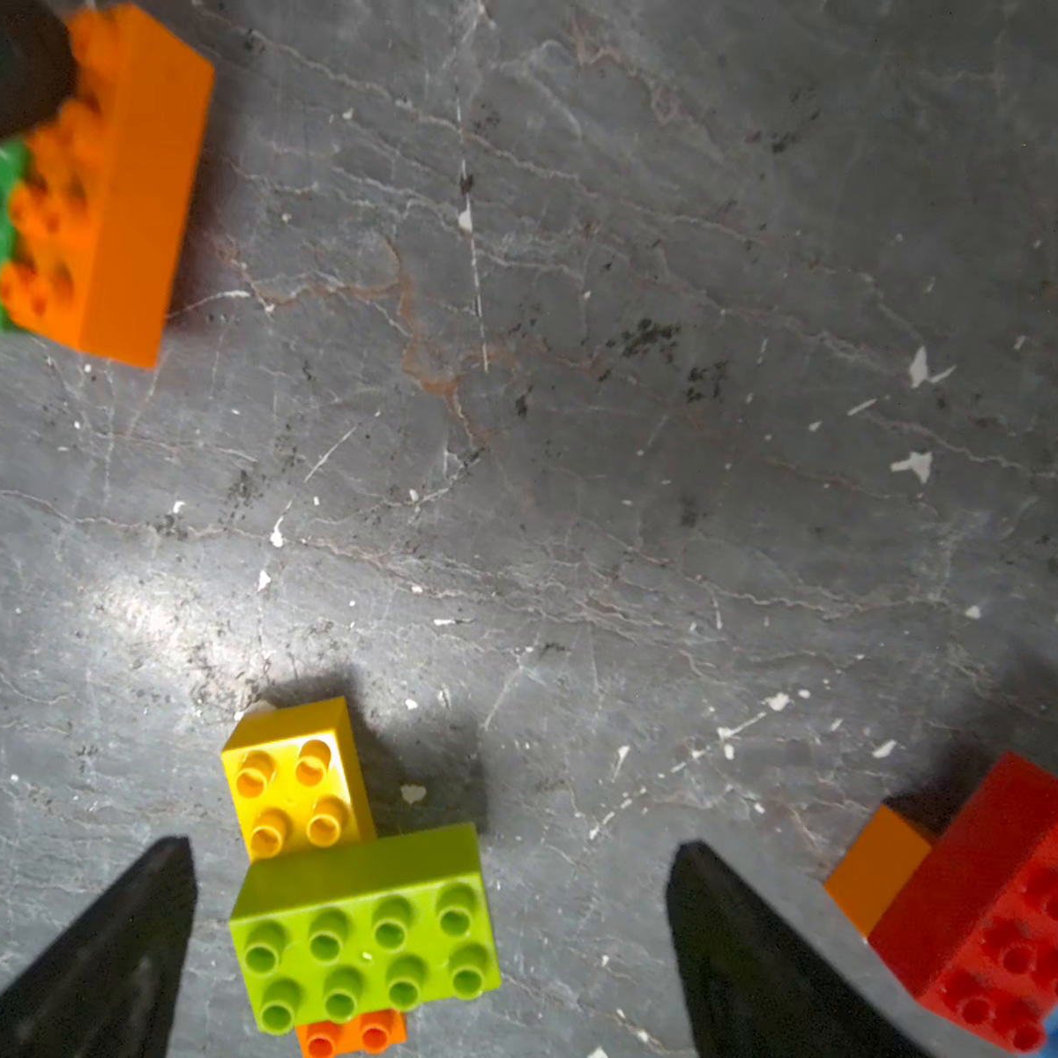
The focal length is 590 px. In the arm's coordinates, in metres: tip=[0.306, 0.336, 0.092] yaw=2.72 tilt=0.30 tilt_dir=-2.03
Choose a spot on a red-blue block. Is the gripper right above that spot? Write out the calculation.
Red-blue block: pixel (1054, 897)
Spot straight below the gripper: (443, 668)
Offset right in the image ≈ 0.150 m
Offset up in the image ≈ -0.039 m
Image right, in the arm's axes = (cos(yaw), sin(yaw)) = (cos(2.72), sin(2.72)) = (-0.912, 0.409)
Image up, in the arm's axes = (-sin(yaw), cos(yaw)) = (-0.409, -0.912)
Move = offset right * image right + offset up * image up = 0.150 * (-0.912, 0.409) + (-0.039) * (-0.409, -0.912) = (-0.121, 0.097) m
Goal = tip + move = (0.306, 0.336) + (-0.121, 0.097) = (0.185, 0.433) m
Length of the move = sqrt((-0.121)^2 + 0.097^2) = 0.155 m
Lined up (within 0.02 m)? 0.155 >= 0.02, so no
